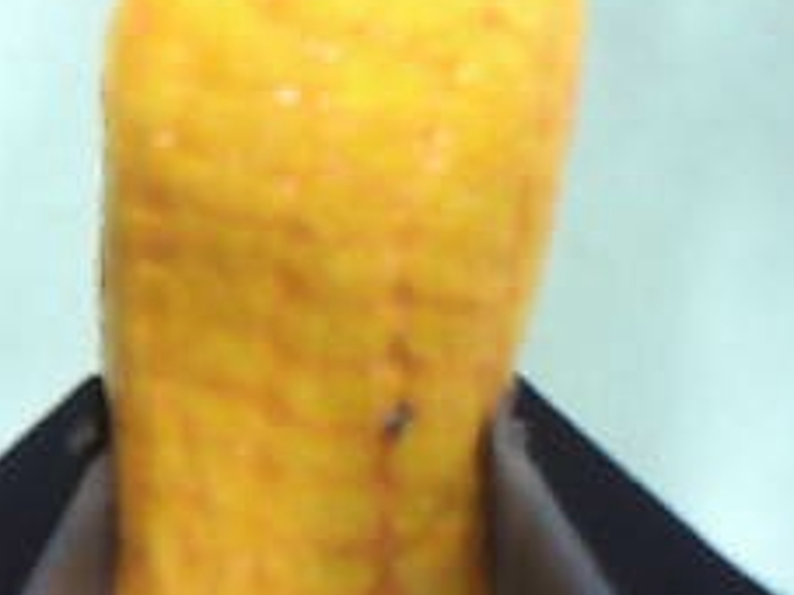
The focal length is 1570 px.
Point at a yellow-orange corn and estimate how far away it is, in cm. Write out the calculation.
Position in the image: (348, 33)
Edges: (108, 375), (503, 391)
Span in the image = √((503 - 108)² + (391 - 375)²) = 395 px
Actual span ≈ 2.9 cm
Depth = focal length · actual span / span in the image = 1570 · 2.9 / 395 = 11.5 cm
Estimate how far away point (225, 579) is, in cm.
11.3
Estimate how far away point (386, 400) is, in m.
0.11
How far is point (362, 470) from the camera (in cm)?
11.1
